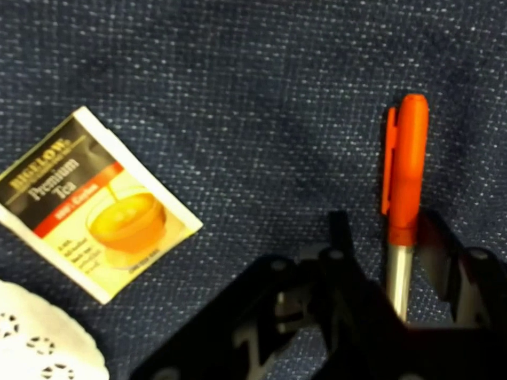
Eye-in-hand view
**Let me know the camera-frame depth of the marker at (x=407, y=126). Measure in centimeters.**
It's 15.5 centimeters away.

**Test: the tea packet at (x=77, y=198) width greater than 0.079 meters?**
nope

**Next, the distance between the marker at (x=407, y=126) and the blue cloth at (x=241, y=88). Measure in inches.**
Around 2.6 inches.

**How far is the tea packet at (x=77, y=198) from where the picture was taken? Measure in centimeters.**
It's roughly 15.1 centimeters from the lens.

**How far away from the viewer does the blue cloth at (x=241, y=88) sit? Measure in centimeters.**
It's 14.8 centimeters away.

